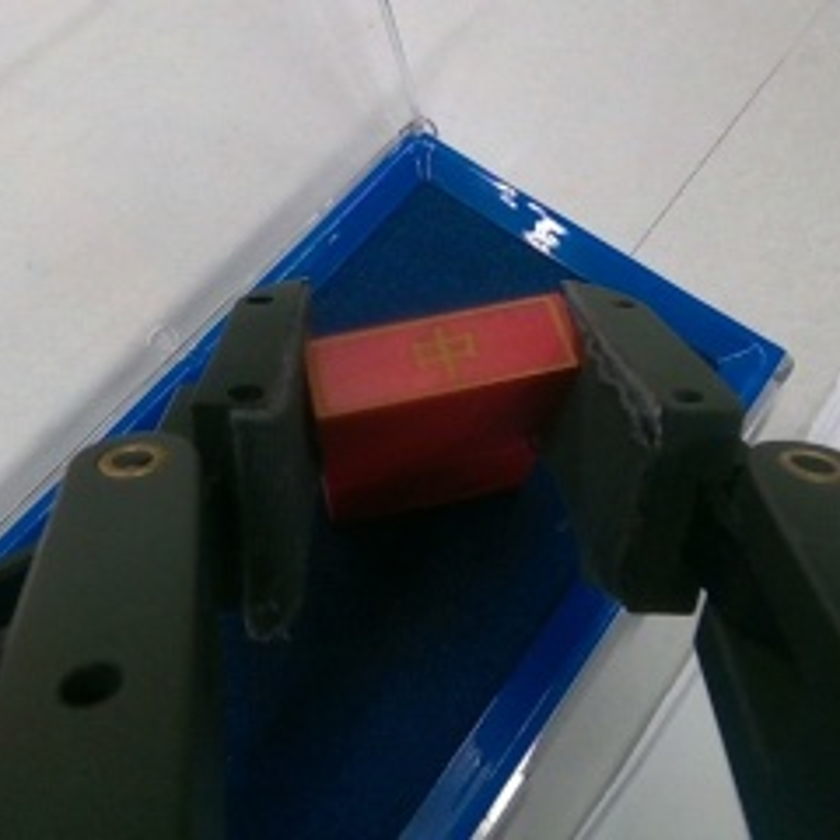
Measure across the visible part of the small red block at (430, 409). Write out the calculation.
Physical span ≈ 2.9 cm
Edges: (321, 430), (569, 384)
Span in the image = √((569 - 321)² + (430 - 384)²) = 252 px
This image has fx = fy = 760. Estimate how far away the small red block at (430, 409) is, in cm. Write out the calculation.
Distance = focal length × physical span / span in the image = 760 × 2.9 / 252 = 8.7 cm
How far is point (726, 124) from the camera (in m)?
0.176
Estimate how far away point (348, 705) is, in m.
0.111
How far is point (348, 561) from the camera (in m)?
0.120
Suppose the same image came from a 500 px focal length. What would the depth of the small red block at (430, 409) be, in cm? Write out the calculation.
Distance = focal length × physical span / span in the image = 500 × 2.9 / 252 = 5.8 cm
